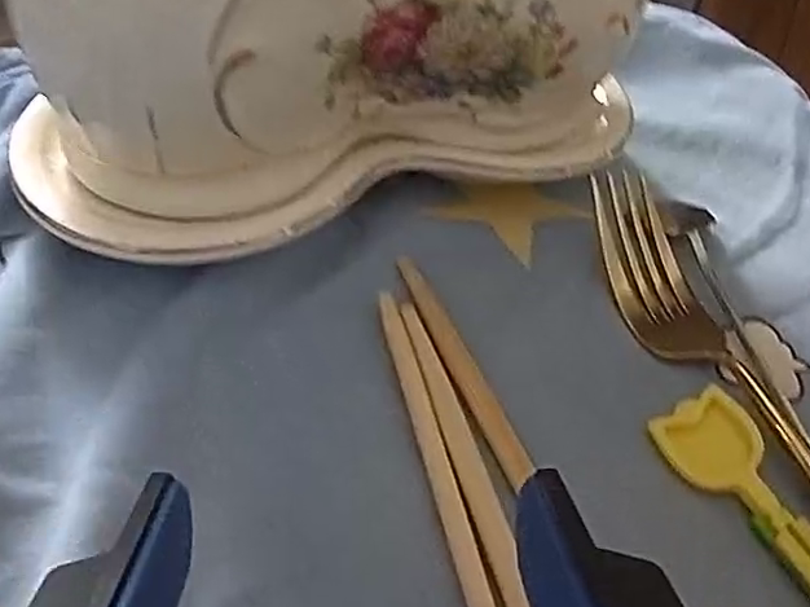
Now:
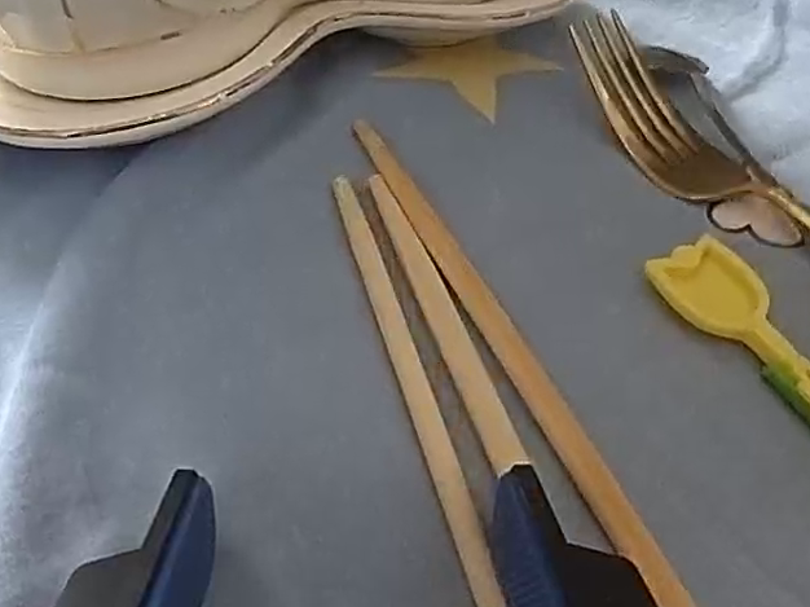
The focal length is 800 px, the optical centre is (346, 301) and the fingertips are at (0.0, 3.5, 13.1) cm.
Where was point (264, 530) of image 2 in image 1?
out of view
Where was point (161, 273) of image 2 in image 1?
[219, 389]
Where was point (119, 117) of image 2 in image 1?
[191, 238]
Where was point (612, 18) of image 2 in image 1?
[638, 174]
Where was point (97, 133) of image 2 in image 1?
[169, 252]
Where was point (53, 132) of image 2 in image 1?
[127, 245]
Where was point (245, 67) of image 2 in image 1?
[309, 203]
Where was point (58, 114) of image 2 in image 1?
[133, 228]
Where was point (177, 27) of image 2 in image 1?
[254, 161]
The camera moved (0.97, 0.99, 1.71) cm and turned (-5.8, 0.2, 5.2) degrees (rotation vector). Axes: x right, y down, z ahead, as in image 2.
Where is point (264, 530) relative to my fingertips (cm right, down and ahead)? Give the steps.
Same point in image 1: out of view, so can't triangulate
Estimated depth ≈ 12.4 cm
Right of the camera ≈ -1.3 cm
Down from the camera ≈ 3.7 cm
Offset = (right, down, depth) − fingertips = (-1.3, 3.7, 12.4) − (0.0, 3.5, 13.1) = (-1.3, 0.2, -0.7) cm
Between the fingers? yes
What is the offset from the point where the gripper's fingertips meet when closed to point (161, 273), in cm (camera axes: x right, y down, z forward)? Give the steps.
Same point in image 1: (219, 389)
Lens distortion: small
Corrected for the turn = (219, 389) rotated by (5.8, -0.2, -5.2) degrees = (222, 319)
Disparity in x = 222 − 161 = 61 px
Pixels from centre = 222 − 346 = -124 px
Depth = (focal length × move right − pixels from centre × move ahead) ÷ disparity = (800 × 0.97 − (-124) × 1.71) ÷ 61 = (776 − (-212.04)) ÷ 61 = 988.04 ÷ 61 = 16.2 cm
Right of the camera = (x − centre x) × depth ÷ focal length = (161 − 346) × 16.2 ÷ 800 = -3.7 cm
Down from the camera = (y − centre y) × depth ÷ focal length = (273 − 301) × 16.2 ÷ 800 = -0.6 cm
Offset = (right, down, depth) − fingertips = (-3.7, -0.6, 16.2) − (0.0, 3.5, 13.1) = (-3.7, -4.1, 3.1) cm
Between the fingers? no
